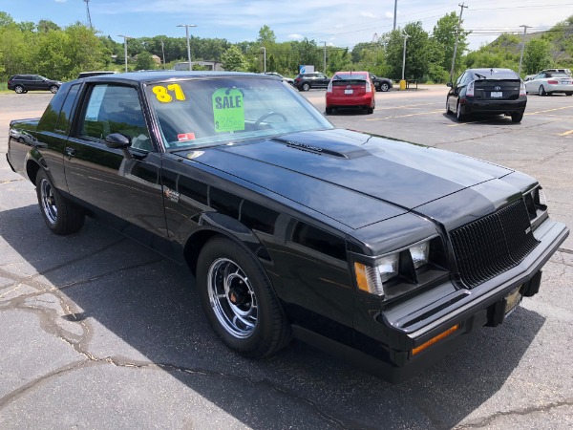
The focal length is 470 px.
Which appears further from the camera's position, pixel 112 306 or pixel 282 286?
pixel 112 306

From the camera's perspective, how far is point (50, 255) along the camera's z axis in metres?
4.53

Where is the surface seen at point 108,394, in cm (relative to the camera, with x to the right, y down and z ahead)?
(-96, 97, 257)

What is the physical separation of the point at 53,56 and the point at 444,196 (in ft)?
235

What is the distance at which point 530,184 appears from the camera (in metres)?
2.98

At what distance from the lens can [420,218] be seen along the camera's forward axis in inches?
88.8

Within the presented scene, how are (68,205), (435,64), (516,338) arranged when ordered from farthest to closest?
1. (435,64)
2. (68,205)
3. (516,338)

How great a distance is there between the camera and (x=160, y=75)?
12.1 ft

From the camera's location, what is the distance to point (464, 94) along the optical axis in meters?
13.9

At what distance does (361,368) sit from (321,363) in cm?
67

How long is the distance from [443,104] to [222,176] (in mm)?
21970

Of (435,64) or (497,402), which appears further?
(435,64)

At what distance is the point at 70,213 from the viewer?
475 centimetres

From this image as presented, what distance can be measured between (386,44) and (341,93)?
51.3m

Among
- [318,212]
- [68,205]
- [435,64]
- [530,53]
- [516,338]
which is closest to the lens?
[318,212]

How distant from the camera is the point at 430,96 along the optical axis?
3028 centimetres

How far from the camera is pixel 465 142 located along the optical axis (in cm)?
1054

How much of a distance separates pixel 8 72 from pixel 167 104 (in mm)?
74278

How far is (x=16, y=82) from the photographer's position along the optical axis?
39812 millimetres

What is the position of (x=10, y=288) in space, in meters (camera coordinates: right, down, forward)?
(-2.26, 0.60, 3.88)

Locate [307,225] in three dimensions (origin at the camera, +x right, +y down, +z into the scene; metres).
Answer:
(0.10, 0.05, 2.23)

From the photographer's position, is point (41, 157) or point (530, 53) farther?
point (530, 53)

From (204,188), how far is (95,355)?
1.24 m
